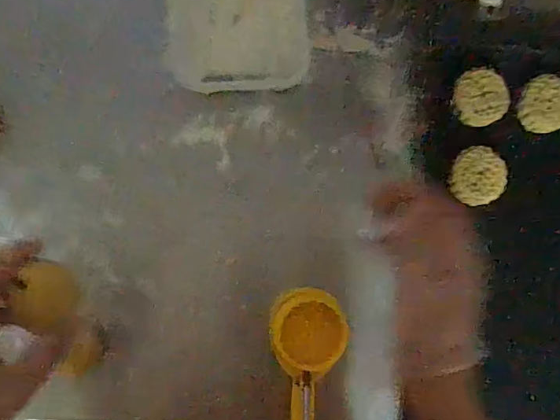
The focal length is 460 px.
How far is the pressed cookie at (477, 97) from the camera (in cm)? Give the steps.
Edge pixels: (481, 67), (481, 127)
Real size ≈ 7.2 cm
Size in pixels = 127 - 67 = 60 px
Depth = focal length × real size / size in pixels = 460 × 7.2 / 60 = 55.2 cm
